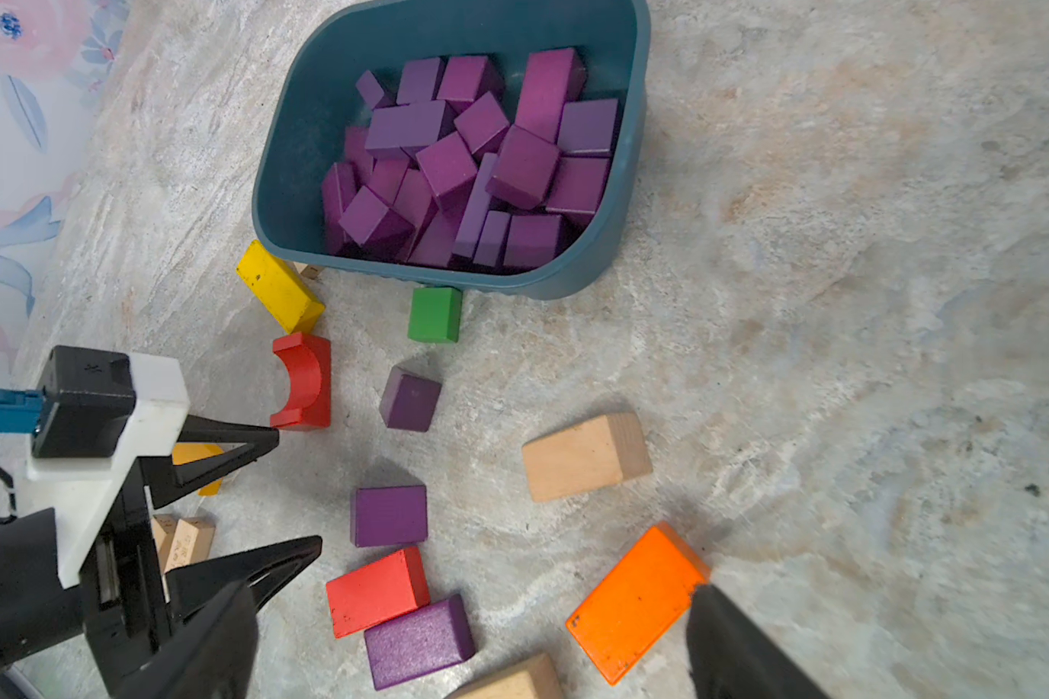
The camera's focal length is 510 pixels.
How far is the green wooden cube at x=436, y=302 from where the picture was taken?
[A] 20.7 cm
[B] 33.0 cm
[B] 33.0 cm
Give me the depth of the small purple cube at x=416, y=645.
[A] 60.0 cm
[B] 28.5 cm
[B] 28.5 cm
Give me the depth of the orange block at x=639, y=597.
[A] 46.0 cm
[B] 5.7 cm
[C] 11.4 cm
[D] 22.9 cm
[D] 22.9 cm
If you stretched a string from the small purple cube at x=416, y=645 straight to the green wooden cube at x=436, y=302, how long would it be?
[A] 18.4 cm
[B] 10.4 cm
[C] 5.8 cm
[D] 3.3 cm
[A] 18.4 cm
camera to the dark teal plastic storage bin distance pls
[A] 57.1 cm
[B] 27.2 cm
[B] 27.2 cm
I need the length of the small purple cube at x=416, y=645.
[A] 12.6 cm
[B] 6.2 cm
[B] 6.2 cm
